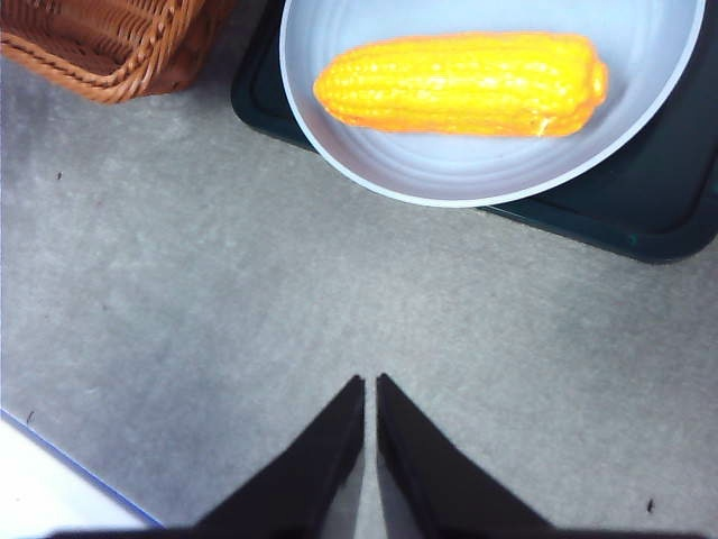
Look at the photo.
the basket at (113,51) is the destination; in depth from the camera, the black tray at (644,207) goes farther
The vertical direction in the picture that takes the corn to the black tray at (644,207) is down.
the location of the basket at (113,51) relative to the corn at (469,83), in camera left/right, up/down, forward/back: 0.212 m left, 0.065 m up and 0.119 m forward
Moving the corn over to the black tray at (644,207) requires a horizontal shift in the frame to the right.
